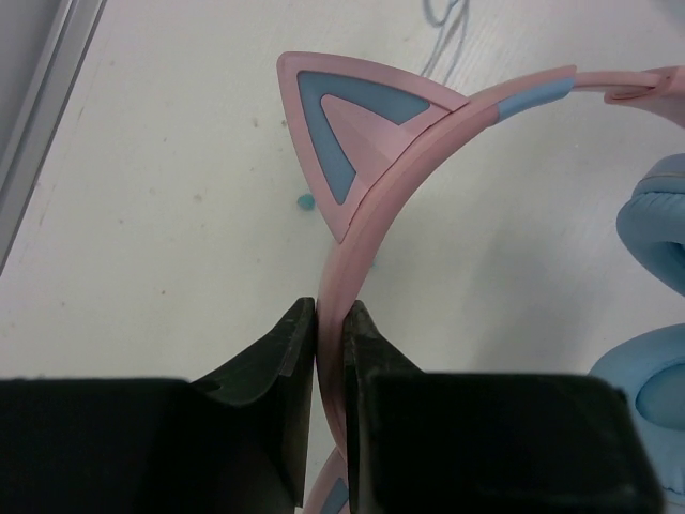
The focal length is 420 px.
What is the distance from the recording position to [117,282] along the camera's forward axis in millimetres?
410

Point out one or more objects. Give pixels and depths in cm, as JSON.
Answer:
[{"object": "ear cups", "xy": [658, 237], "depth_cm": 15.0}, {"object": "pink plastic headband", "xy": [364, 237], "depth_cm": 12.5}, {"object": "cat-ear point", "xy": [348, 129], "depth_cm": 12.0}]

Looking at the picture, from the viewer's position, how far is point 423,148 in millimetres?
120

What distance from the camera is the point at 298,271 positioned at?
392mm

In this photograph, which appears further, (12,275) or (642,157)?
(12,275)

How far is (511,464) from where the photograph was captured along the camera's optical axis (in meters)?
0.030

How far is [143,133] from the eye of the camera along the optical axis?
15.65 inches

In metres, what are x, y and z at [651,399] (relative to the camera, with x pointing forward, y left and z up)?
(0.163, -0.121, -0.054)

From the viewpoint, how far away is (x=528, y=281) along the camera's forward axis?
372 millimetres

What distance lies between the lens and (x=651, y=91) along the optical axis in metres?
0.135

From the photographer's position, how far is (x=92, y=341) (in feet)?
1.368

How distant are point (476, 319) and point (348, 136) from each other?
0.297 meters

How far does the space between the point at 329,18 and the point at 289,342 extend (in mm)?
361

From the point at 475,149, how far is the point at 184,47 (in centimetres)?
28.5

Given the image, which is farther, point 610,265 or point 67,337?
point 67,337

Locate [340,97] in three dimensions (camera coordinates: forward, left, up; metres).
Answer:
(0.119, 0.001, 0.047)

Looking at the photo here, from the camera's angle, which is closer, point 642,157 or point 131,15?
point 642,157

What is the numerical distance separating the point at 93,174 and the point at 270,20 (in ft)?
0.736
